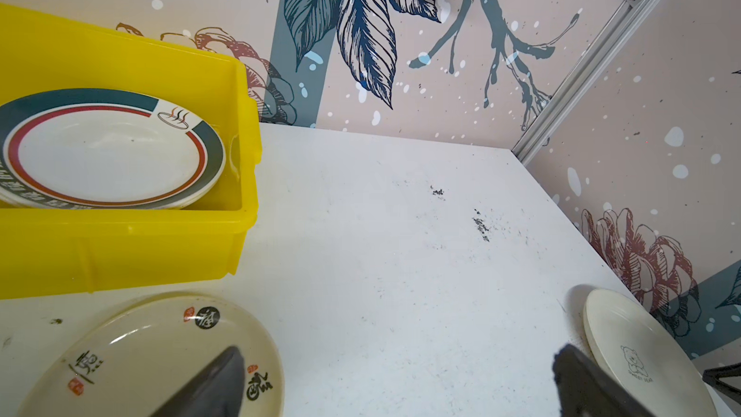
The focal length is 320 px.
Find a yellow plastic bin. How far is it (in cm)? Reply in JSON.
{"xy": [25, 67], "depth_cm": 31.2}
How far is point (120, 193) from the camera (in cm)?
27.3
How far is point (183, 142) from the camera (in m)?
0.346
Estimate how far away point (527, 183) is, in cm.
73.2
